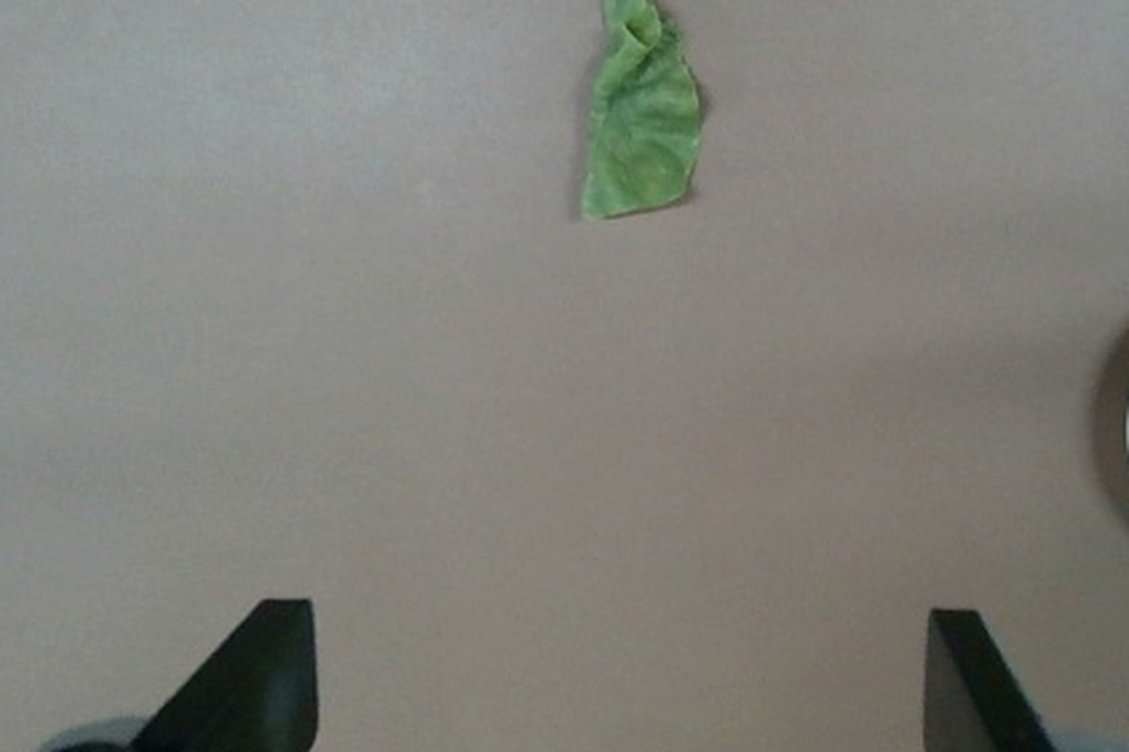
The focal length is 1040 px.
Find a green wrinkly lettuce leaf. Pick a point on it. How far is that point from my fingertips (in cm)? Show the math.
Where the fingertips would meet: at (622, 660), depth ≈ 16.4 cm
Green wrinkly lettuce leaf: at (646, 111), depth ≈ 59.7 cm
Forward = object depth − fingertip depth = 59.7 − 16.4 = 43.3 cm
Right of the fingertips ≈ -1.4 cm
Down from the fingertips ≈ -15.3 cm
Total distance = √(forward² + right² + down²) = √(43.3² + (-1.4)² + (-15.3)²) = 45.9 cm
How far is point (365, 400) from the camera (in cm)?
63.6
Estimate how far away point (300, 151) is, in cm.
61.4
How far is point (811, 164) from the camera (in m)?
0.61
